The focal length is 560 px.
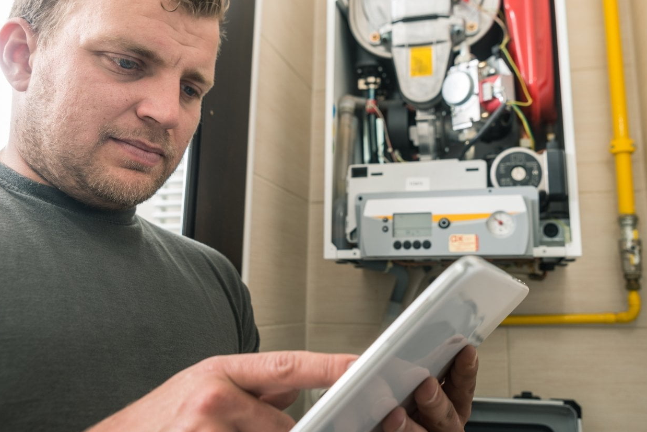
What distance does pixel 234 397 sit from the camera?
41 cm

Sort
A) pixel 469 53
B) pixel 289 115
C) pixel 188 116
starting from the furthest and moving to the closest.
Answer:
pixel 289 115 → pixel 469 53 → pixel 188 116

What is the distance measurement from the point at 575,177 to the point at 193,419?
1207 mm

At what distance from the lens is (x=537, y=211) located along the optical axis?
4.33ft

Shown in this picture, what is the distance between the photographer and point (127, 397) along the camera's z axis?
694 millimetres

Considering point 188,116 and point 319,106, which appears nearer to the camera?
point 188,116

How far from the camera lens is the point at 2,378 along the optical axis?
601 millimetres

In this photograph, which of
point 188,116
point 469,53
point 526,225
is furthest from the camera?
point 469,53

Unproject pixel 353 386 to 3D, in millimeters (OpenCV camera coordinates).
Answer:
(20, 115, 381)

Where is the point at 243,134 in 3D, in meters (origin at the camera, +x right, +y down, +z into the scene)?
(-0.21, -0.22, 1.50)

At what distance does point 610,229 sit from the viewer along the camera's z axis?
163 cm

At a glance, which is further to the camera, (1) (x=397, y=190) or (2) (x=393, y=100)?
(2) (x=393, y=100)

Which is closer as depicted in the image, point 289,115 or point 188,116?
point 188,116

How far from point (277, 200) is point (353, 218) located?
1.09 feet

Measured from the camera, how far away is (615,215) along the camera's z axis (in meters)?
1.63

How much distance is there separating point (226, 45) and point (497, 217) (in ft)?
2.62

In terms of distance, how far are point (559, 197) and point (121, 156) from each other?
1.04 metres

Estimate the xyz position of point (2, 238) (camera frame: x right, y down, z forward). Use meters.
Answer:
(-0.37, 0.02, 0.67)

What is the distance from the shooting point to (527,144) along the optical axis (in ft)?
4.89

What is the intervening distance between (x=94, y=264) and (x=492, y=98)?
1077 mm

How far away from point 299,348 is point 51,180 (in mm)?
1170

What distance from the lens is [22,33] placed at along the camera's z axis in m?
0.83

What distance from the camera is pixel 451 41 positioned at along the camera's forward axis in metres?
1.53
